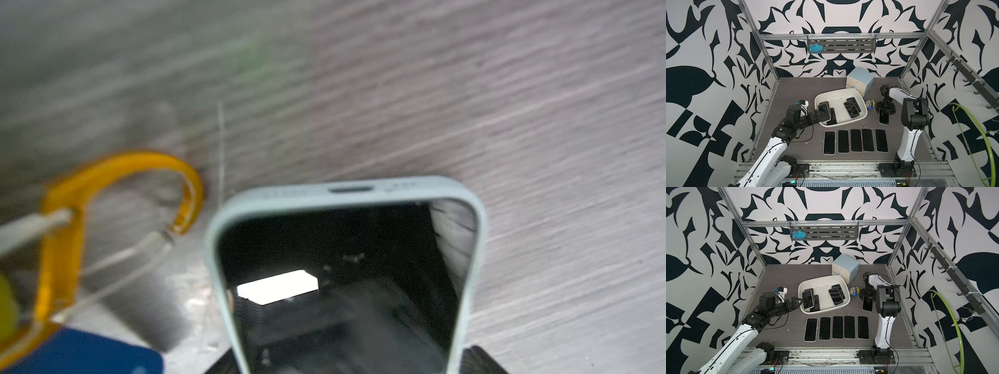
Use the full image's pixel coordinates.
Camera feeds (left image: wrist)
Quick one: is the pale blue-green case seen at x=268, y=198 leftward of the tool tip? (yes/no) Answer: Yes
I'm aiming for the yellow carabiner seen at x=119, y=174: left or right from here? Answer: Left
